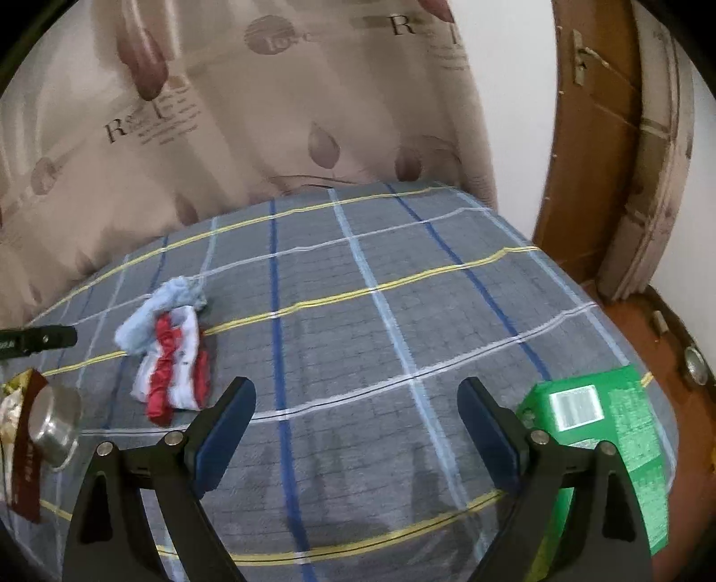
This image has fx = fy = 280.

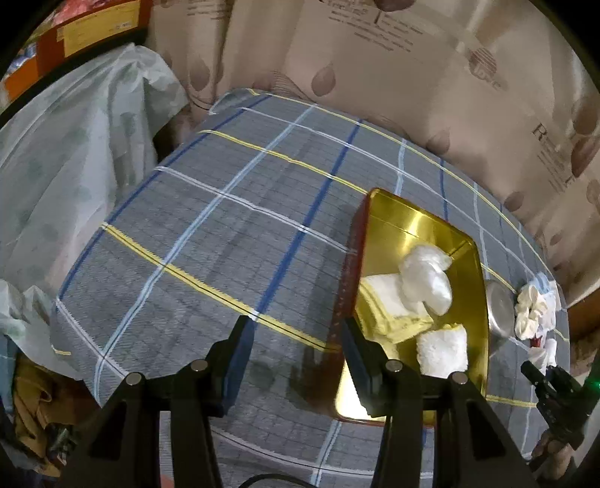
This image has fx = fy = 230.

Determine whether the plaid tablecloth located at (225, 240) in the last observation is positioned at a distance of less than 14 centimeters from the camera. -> No.
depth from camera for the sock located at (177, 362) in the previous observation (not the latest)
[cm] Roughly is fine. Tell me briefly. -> 20 centimeters from the camera.
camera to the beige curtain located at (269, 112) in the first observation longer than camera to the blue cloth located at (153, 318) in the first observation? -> Yes.
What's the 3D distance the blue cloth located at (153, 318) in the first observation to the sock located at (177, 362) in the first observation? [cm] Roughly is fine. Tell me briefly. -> I get 7 centimeters.
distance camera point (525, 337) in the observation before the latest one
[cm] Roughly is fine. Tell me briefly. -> Point (525, 337) in the observation before the latest one sits about 21 centimeters away.
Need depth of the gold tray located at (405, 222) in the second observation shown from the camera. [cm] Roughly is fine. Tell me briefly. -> Its depth is about 27 centimeters.
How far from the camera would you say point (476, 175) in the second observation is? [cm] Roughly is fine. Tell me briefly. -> Looks like 40 centimeters.
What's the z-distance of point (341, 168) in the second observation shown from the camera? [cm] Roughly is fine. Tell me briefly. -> Maybe 32 centimeters.
